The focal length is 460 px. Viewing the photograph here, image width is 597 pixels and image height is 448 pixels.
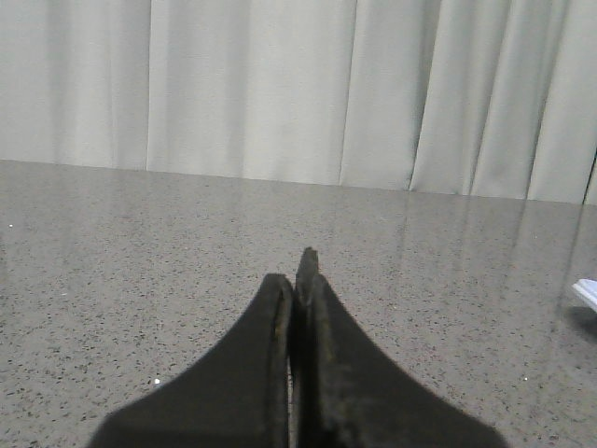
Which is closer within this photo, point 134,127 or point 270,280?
point 270,280

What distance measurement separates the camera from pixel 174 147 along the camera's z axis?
0.734 metres

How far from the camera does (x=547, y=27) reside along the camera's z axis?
2.254 feet

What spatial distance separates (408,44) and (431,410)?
0.690 m

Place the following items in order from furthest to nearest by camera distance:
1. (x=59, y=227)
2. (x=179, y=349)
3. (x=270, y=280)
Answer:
(x=59, y=227) → (x=179, y=349) → (x=270, y=280)

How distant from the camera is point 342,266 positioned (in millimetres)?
438

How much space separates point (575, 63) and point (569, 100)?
0.056 m

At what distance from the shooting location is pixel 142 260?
41.5cm

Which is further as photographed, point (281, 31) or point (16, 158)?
point (16, 158)

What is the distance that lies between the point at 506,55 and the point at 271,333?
2.375 ft

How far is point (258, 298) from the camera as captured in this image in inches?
4.21

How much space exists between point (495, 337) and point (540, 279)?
0.143m

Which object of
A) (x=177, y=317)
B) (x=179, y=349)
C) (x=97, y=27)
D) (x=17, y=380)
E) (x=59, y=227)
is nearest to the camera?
(x=17, y=380)

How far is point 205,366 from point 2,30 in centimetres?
77.7

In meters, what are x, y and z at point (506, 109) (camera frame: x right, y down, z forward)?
(0.325, -0.147, 0.723)

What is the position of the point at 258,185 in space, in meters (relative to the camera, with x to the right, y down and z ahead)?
(-0.064, -0.029, 0.724)

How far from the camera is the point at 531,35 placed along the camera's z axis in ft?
2.259

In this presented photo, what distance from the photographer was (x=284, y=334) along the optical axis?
0.316ft

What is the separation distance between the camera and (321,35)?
0.680 m

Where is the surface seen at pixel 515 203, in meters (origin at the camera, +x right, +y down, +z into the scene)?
(0.346, 0.000, 0.737)

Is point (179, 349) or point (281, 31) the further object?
point (281, 31)

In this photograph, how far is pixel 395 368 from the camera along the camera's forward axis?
0.253 ft

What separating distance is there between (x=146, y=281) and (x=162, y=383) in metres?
0.132
